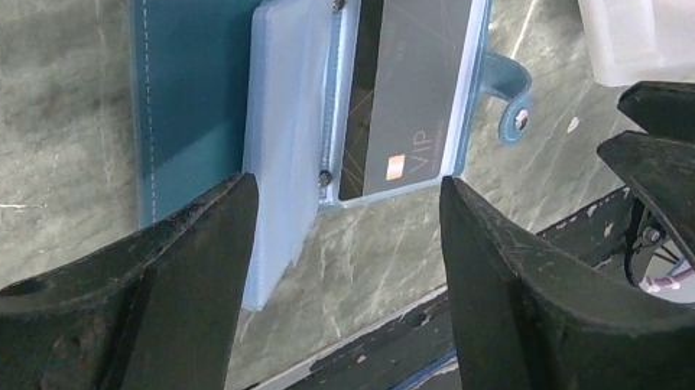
Q1. Left or right: where is the black credit card near (408,87) relative to the jaws?
A1. right

Q2. Would moving the gripper 50 millimeters in its pointing direction leave it still before the black credit card near (408,87)? (yes/no)
A2. yes

Q3. How far to go forward till I'm level with the light-blue card holder near (191,58) in mm?
A3. 44 millimeters

Q4. What lateral offset do the fingertips have to make up to be aligned with the light-blue card holder near (191,58) in mm?
A4. left by 57 millimeters

